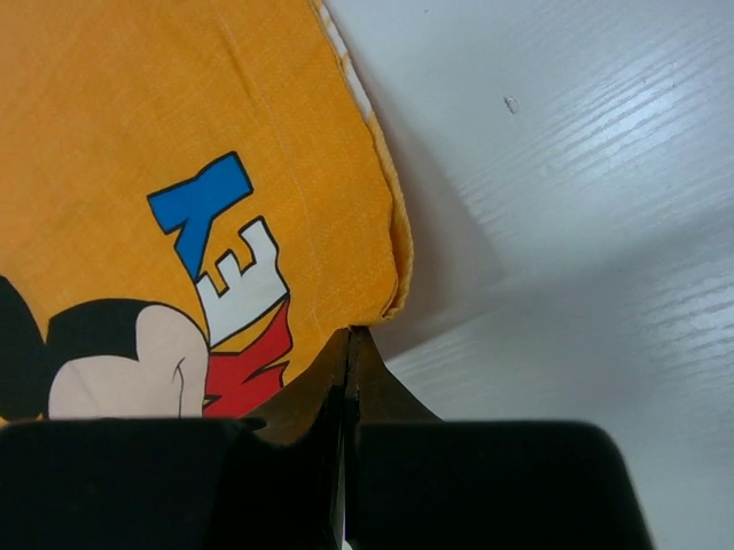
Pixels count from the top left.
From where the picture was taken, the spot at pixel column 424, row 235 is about 190 millimeters away.
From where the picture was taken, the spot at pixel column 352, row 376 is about 101 millimeters away.
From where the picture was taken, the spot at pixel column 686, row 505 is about 161 millimeters away.
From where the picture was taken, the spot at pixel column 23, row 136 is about 297 millimeters away.
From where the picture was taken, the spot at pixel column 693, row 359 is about 154 millimeters away.
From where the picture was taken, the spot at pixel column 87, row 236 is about 286 millimeters away.
